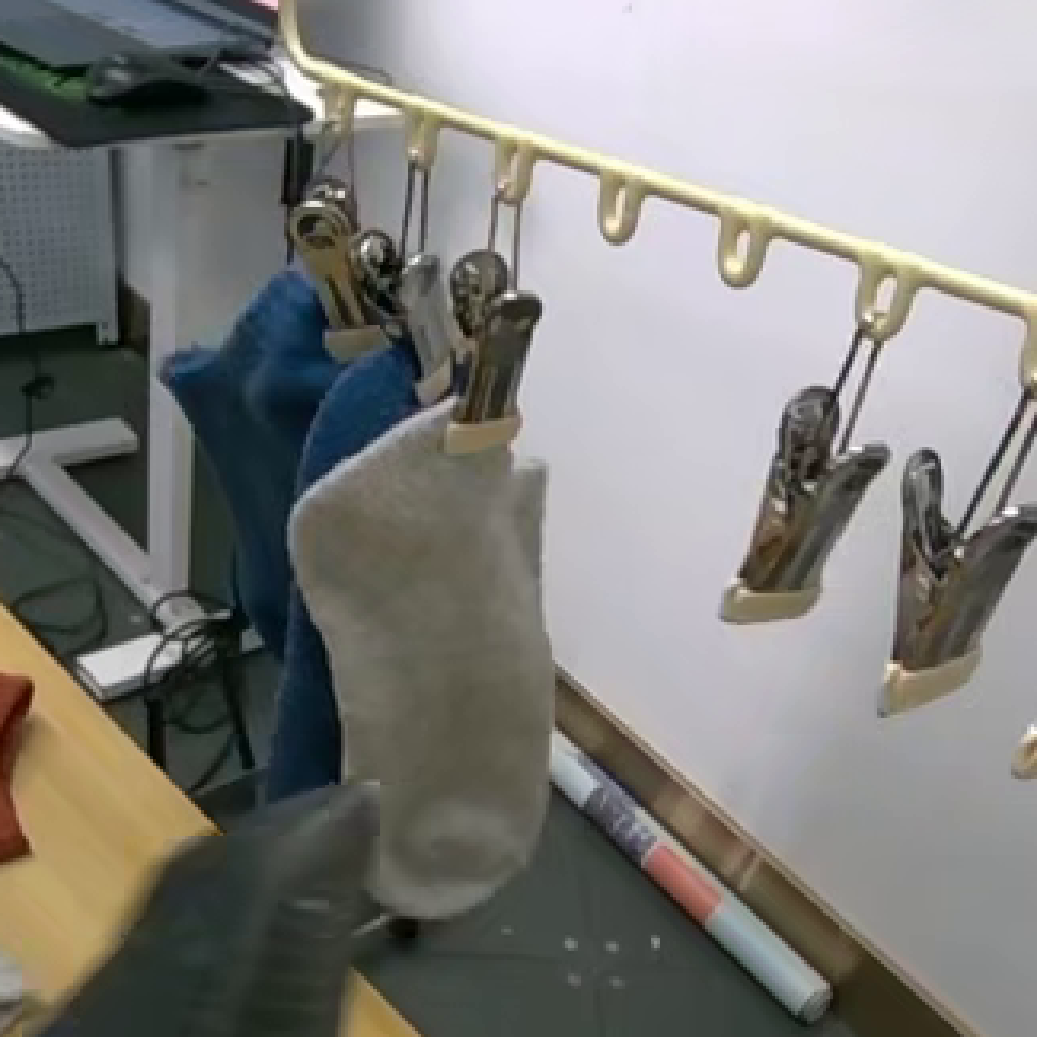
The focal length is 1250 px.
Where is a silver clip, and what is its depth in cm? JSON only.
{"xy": [489, 403], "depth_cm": 31.7}
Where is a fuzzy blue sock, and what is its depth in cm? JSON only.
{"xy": [247, 394], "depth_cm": 37.9}
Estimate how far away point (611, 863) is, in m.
1.323
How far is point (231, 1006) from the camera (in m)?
0.074
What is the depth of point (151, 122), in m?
1.072
